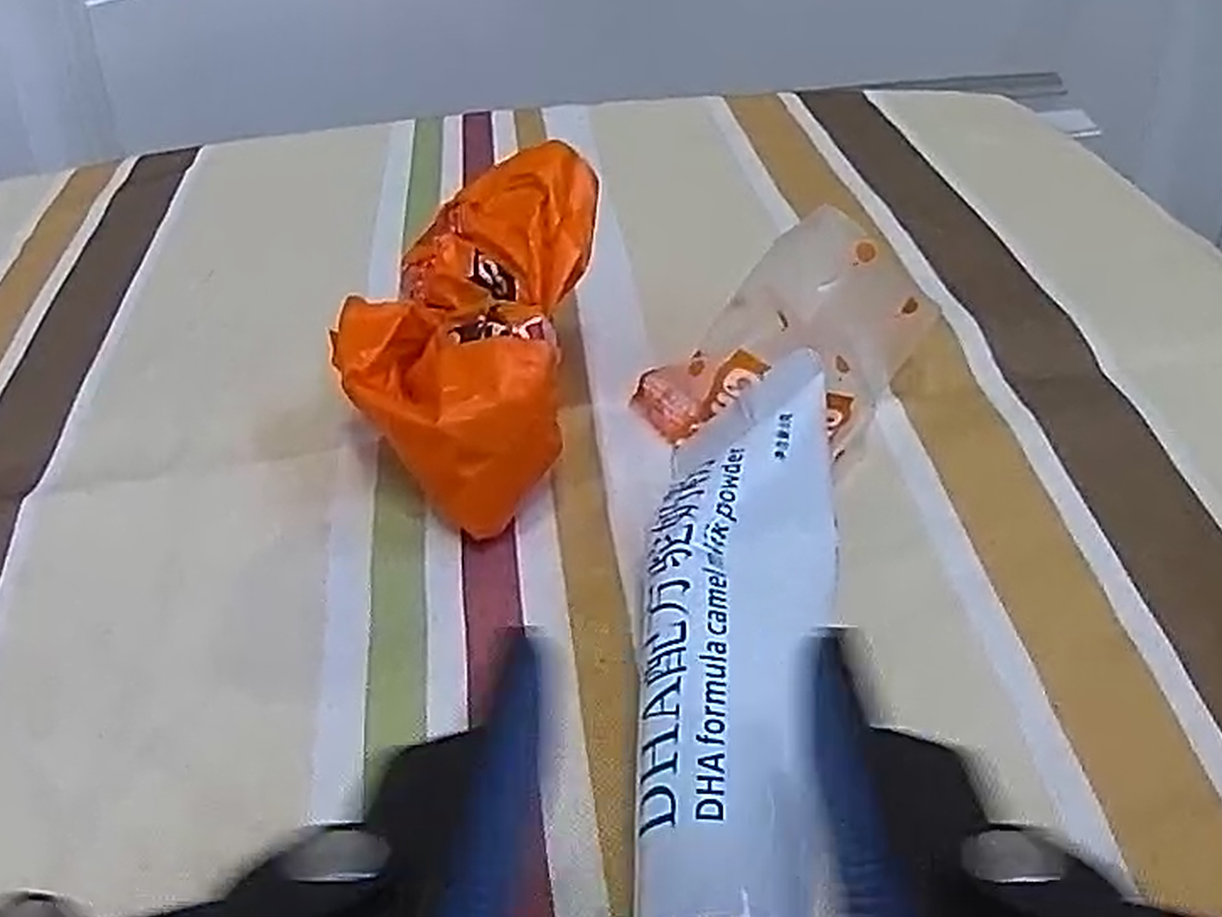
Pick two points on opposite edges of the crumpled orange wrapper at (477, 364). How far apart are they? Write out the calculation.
True span ~ 6.5 cm
Opposite edges: (391, 452), (592, 250)
Apparent span = sqrt((592 - 391)**2 + (452 - 250)**2) = 285 px
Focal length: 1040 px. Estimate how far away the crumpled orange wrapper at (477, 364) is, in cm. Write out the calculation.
Depth = focal length * true span / apparent span = 1040 * 6.5 / 285 = 23.7 cm
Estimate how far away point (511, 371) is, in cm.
21.1
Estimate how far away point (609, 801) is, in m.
0.171
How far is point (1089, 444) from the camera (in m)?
0.244
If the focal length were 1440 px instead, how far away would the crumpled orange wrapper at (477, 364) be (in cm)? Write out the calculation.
Depth = focal length * true span / apparent span = 1440 * 6.5 / 285 = 32.8 cm
